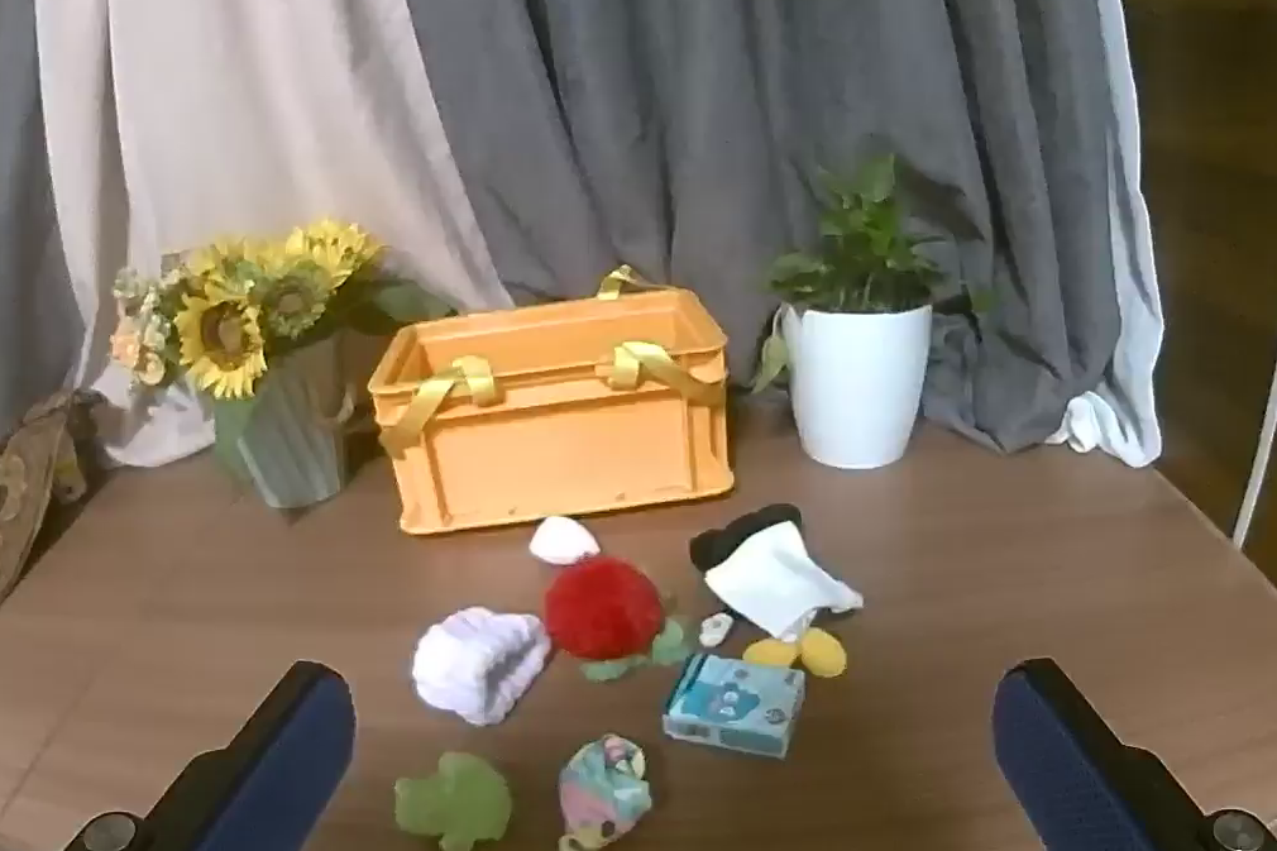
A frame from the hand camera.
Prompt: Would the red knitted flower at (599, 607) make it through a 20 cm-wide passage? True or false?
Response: true

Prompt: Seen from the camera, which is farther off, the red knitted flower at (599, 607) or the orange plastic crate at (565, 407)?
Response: the orange plastic crate

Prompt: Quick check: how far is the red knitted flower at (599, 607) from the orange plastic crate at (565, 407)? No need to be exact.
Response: around 0.20 m

